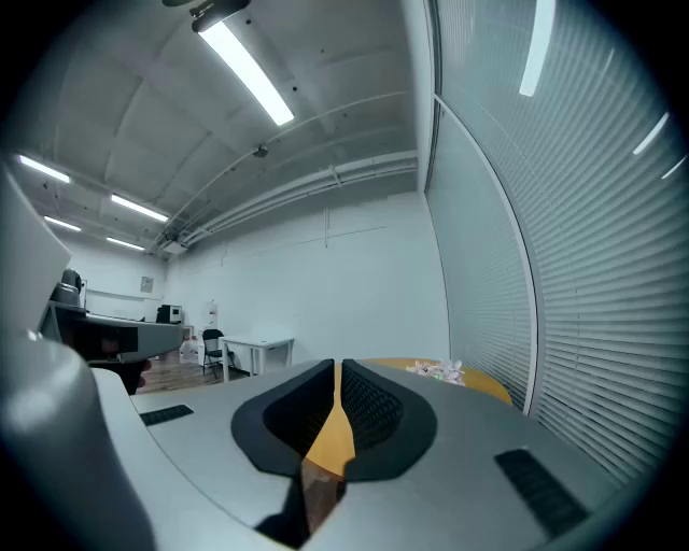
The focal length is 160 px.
Query: Tell me the distance from the viewpoint to the spot at (332, 183). Answer in meters.
Result: 1.93
Query: Using depth, how far is the spot at (332, 183) from the spot at (252, 334) (meters)?
Result: 2.50
Query: Looking at this photo, would you say the spot at (331, 175) is nearer to the camera than the spot at (474, 358)? Reply YES or NO.
Result: NO
Query: Does the camera see the spot at (476, 164) from a shorter distance than the spot at (436, 301)? Reply YES or NO.
Result: YES
Query: Say whether the spot at (252, 334) is located less than 3.2 meters from the camera that shot this. Reply YES or NO.
Result: YES
Query: Camera distance of the spot at (271, 212) (meters)?
Result: 2.72
